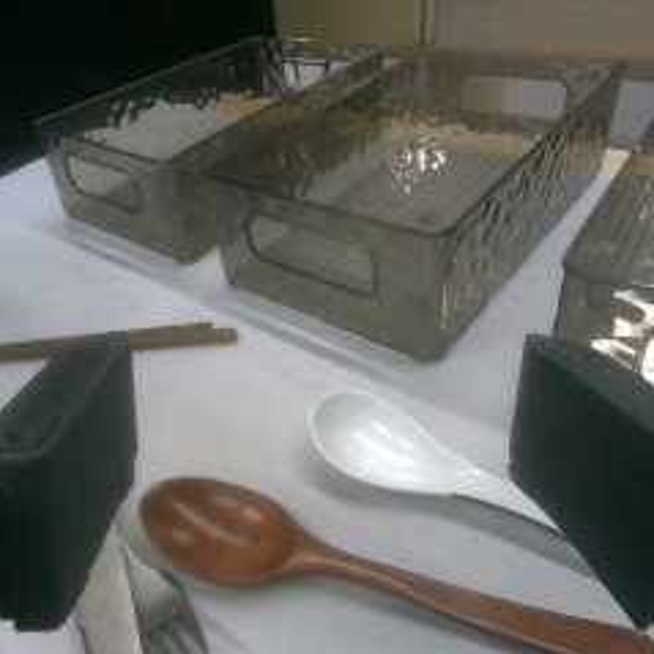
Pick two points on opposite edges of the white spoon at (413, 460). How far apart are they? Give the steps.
Physical span ~ 10.3 cm
Opposite edges: (312, 410), (552, 530)
Apparent span = sqrt((552 - 312)**2 + (530 - 410)**2) = 268 px
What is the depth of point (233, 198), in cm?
32.8
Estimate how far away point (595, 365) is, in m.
0.082
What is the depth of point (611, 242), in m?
0.317
